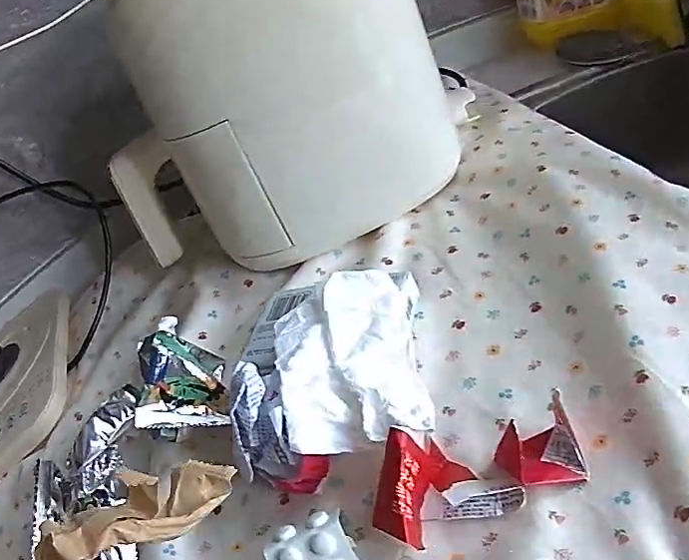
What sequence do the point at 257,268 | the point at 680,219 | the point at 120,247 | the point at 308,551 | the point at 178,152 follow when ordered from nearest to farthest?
the point at 308,551, the point at 680,219, the point at 178,152, the point at 257,268, the point at 120,247

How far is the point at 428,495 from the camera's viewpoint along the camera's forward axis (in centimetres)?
27.1

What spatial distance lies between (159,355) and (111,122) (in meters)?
0.355

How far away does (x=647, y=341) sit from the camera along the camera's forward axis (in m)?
0.276

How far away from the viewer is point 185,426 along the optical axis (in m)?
0.369

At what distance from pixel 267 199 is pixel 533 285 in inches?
7.48

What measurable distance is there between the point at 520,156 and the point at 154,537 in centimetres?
36.3

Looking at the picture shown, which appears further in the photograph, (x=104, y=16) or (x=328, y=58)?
(x=104, y=16)

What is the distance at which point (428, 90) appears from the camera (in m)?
0.431

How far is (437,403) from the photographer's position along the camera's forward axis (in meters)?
0.318

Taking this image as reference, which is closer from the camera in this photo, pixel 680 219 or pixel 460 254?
pixel 680 219

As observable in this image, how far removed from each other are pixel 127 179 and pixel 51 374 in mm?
169

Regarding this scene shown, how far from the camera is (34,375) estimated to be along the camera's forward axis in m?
0.496

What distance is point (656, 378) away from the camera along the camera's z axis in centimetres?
25.8

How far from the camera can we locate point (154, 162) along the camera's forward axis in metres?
0.478

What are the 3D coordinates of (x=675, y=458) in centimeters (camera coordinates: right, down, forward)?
(14.1, 7.4, 22.8)

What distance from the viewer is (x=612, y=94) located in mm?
566

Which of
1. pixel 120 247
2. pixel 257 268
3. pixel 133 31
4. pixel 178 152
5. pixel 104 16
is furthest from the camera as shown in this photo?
pixel 120 247

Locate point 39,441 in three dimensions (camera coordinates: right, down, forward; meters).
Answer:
(-0.254, 0.110, 0.443)

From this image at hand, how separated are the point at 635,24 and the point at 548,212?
1.210 ft

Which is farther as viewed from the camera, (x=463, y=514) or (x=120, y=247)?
(x=120, y=247)

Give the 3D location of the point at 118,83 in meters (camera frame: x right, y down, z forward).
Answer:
(-0.236, -0.204, 0.572)

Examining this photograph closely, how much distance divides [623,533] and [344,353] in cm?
16.9
